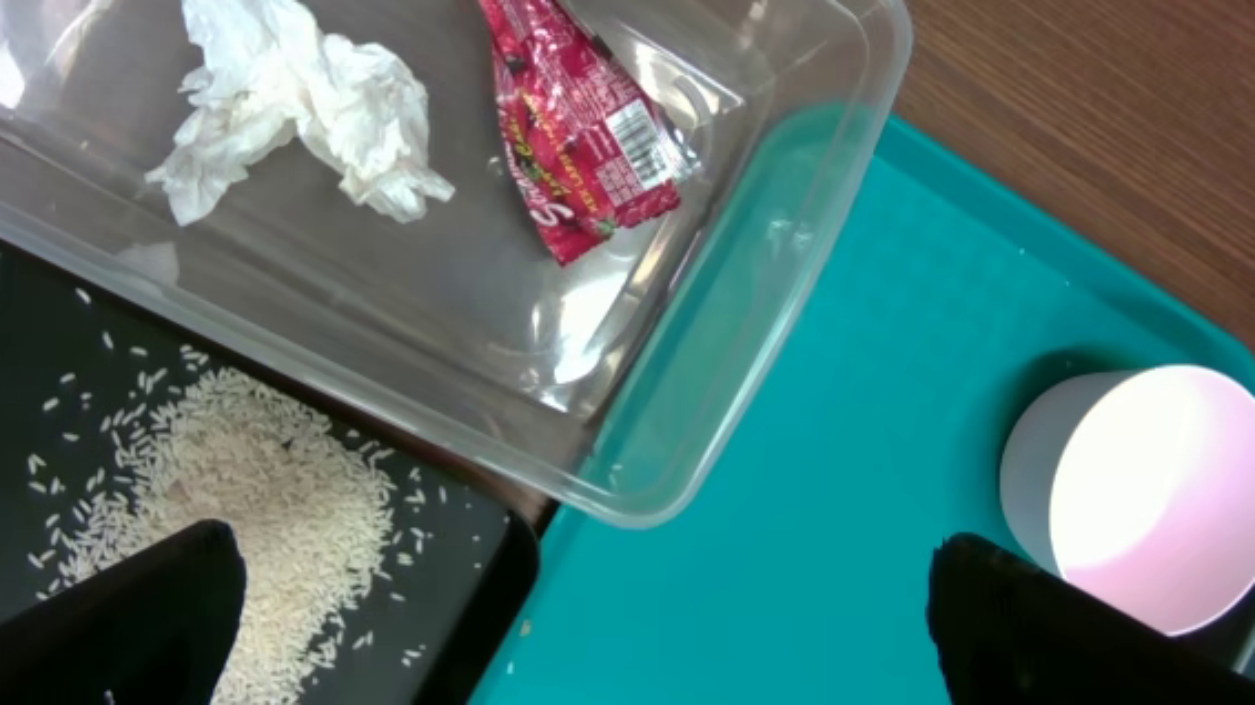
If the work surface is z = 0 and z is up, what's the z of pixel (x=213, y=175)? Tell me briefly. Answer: It's 4.1 cm up.
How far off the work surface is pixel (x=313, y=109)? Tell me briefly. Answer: It's 5.4 cm up.
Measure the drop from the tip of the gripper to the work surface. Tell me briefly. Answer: The tips are 22.5 cm up.
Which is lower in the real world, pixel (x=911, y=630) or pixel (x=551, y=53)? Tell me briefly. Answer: It's pixel (x=911, y=630).
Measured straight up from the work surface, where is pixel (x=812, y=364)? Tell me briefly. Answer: It's 0.0 cm up.
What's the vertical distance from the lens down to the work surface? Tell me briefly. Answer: It's 31.8 cm up.
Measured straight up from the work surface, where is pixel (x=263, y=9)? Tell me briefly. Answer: It's 7.5 cm up.
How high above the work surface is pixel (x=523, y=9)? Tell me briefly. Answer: Its height is 4.7 cm.
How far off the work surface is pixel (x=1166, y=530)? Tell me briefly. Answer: Its height is 2.4 cm.
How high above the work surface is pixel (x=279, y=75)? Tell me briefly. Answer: It's 6.2 cm up.
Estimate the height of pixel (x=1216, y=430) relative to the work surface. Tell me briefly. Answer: It's 4.0 cm up.
